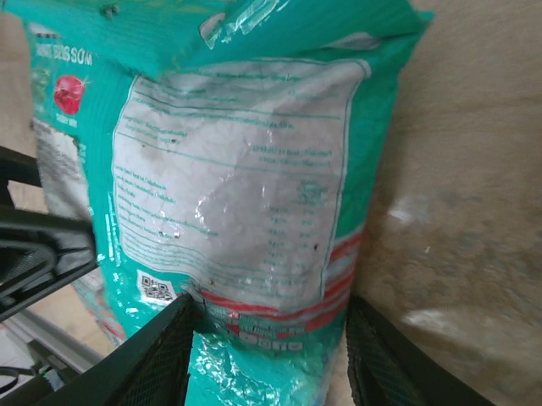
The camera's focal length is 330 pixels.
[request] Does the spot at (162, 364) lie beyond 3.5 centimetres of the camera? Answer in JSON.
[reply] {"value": true}
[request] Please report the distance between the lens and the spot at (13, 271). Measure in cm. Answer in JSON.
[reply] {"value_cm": 10}
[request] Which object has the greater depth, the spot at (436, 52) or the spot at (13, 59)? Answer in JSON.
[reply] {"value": "spot at (13, 59)"}
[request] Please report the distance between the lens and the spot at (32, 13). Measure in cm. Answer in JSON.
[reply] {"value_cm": 9}
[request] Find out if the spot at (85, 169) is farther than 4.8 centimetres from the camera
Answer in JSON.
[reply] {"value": true}
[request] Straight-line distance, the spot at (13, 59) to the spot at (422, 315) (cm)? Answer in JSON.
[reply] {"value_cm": 23}
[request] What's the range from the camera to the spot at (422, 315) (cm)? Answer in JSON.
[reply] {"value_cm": 8}
